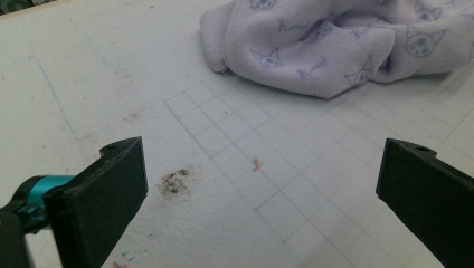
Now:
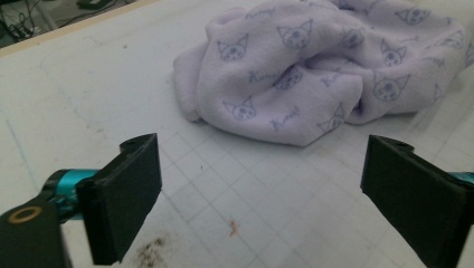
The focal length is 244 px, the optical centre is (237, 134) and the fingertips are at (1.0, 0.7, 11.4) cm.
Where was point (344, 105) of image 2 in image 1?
[374, 58]
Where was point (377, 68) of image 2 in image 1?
[411, 23]
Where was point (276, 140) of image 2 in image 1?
[301, 90]
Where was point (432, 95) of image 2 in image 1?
[467, 53]
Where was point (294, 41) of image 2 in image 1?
out of view
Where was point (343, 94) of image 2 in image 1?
[374, 45]
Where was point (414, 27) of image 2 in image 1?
out of view
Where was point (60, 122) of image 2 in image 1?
[89, 67]
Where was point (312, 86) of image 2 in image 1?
[342, 38]
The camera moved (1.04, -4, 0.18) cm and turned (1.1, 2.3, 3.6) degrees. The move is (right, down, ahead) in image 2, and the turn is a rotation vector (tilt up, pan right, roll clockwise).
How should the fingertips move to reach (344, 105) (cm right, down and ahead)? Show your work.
Match in image 1: (374, 58)
Lens distortion: small
Without the rotation = (374, 58) rotated by (-1.1, -2.3, -3.6) degrees = (356, 57)
Shift in y = 57 - 105 = -48 px
Pixels from centre = 57 - 134 = -77 px
Depth = (focal length × move down - pixels from centre × move ahead) / shift = (244 × (-4) - (-77) × 0.18) / (-48) = (-976 - (-13.86)) / (-48) = -962.14 / (-48) = 20.0 cm
Right of the camera = (x - centre x) × depth / focal length = (344 - 237) × 20.0 / 244 = 8.8 cm
Down from the camera = (y - centre y) × depth / focal length = (105 - 134) × 20.0 / 244 = -2.4 cm
Offset = (right, down, depth) - fingertips = (8.8, -2.4, 20.0) - (1.0, 0.7, 11.4) = (7.8, -3.1, 8.6) cm
Between the fingers? no
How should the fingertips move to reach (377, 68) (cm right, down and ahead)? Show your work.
Match in image 1: (411, 23)
Lens distortion: small
Without the rotation = (411, 23) rotated by (-1.1, -2.3, -3.6) degrees = (388, 21)
Shift in y = 21 - 68 = -47 px
Pixels from centre = 21 - 134 = -113 px
Depth = (focal length × move down - pixels from centre × move ahead) / shift = (244 × (-4) - (-113) × 0.18) / (-47) = (-976 - (-20.34)) / (-47) = -955.66 / (-47) = 20.3 cm
Right of the camera ≈ 11.8 cm
Down from the camera ≈ -5.6 cm
Offset = (right, down, depth) - fingertips = (11.8, -5.6, 20.3) - (1.0, 0.7, 11.4) = (10.8, -6.3, 8.9) cm
Between the fingers? no
